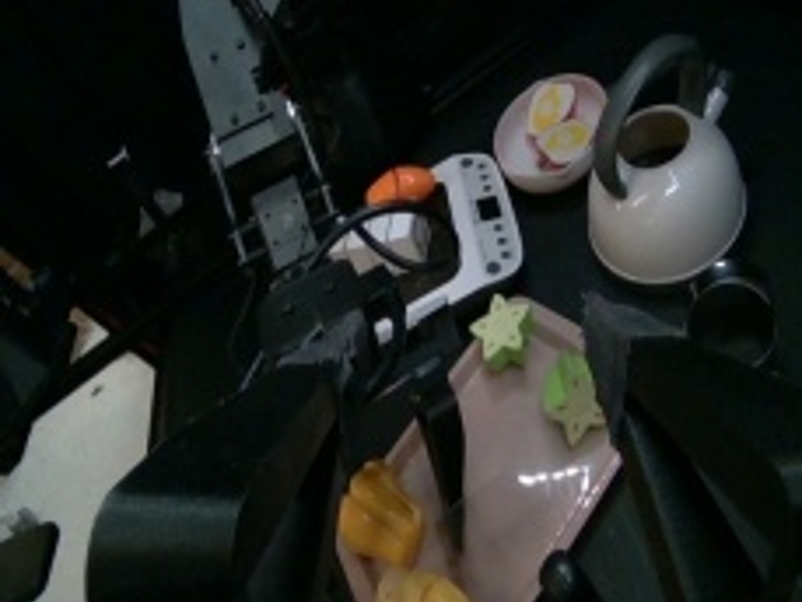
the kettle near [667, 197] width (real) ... 113 mm.
